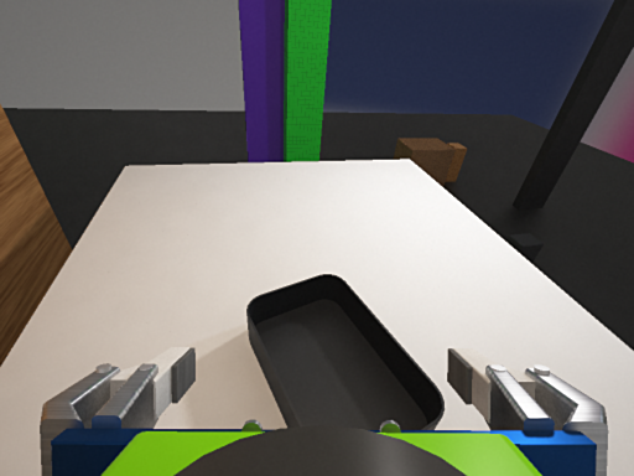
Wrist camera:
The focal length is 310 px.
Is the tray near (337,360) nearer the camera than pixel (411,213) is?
yes

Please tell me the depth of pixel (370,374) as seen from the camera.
33.2 cm

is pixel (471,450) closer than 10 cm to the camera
yes

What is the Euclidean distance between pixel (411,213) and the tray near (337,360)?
36.8 cm

